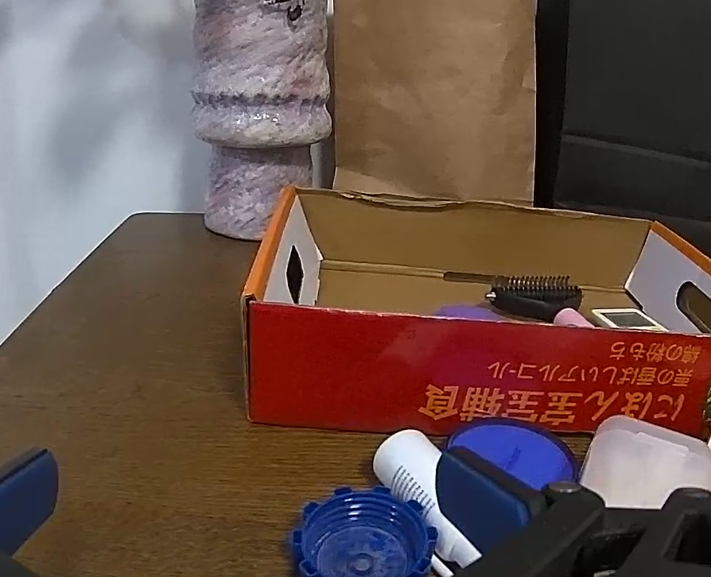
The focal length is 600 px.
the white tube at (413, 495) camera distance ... 9.1 in.
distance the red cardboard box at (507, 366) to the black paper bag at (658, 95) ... 15.8 in.
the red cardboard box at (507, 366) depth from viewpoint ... 11.1 in.
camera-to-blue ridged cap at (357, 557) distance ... 8.0 in.
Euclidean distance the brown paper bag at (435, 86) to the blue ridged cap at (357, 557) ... 18.4 in.
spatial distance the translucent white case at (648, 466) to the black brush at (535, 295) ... 9.3 in.
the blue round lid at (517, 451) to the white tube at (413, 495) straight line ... 2.6 in.
